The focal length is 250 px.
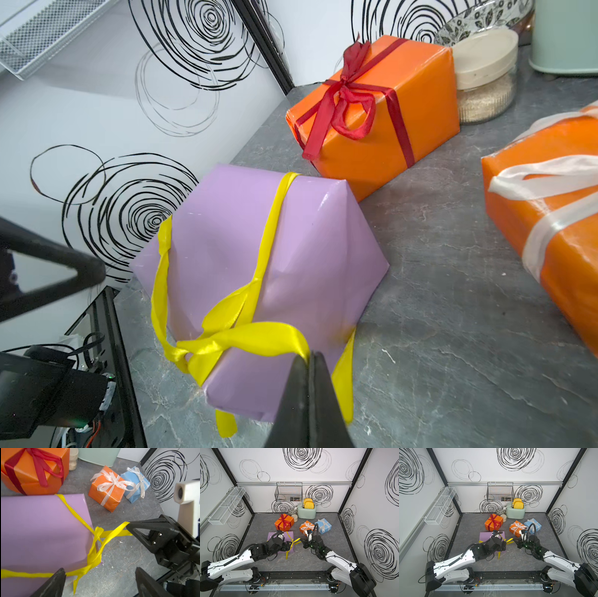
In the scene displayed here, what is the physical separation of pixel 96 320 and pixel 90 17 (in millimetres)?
568

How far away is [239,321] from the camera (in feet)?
0.515

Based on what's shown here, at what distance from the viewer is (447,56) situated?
0.264 meters

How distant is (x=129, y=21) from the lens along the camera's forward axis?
548 millimetres

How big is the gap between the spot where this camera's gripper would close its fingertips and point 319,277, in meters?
0.104

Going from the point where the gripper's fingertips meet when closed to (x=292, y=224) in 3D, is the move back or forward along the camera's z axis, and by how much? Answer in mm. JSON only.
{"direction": "forward", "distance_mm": 98}

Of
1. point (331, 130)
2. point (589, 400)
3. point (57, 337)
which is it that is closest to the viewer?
point (589, 400)

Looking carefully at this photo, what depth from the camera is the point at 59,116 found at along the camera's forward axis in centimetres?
51.7

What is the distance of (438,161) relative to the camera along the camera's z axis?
324 millimetres

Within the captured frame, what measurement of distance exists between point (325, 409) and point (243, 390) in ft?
0.408

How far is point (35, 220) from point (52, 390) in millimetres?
365

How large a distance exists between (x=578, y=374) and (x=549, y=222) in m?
0.101

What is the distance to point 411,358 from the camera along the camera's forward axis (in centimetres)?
22.0

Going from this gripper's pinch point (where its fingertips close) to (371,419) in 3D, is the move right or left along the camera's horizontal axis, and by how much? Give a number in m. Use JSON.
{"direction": "right", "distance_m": 0.058}

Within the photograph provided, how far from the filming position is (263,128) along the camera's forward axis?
70.1 centimetres

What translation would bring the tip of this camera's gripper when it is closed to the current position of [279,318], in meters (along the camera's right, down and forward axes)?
(-0.018, 0.013, 0.085)

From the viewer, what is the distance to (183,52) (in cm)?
62.5

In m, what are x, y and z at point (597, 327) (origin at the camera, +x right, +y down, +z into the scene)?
(0.182, 0.058, 0.146)

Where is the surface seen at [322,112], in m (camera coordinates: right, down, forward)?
(0.029, -0.124, 0.297)

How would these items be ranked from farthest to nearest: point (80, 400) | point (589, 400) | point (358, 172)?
1. point (80, 400)
2. point (358, 172)
3. point (589, 400)

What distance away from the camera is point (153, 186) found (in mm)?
652

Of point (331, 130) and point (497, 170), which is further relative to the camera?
point (331, 130)

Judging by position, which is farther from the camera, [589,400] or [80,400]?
[80,400]

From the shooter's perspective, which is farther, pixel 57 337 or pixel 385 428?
pixel 57 337

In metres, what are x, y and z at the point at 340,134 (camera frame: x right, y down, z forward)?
(0.047, -0.095, 0.283)

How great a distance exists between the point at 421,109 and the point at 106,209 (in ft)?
2.226

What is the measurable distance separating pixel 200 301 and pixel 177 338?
2.9 centimetres
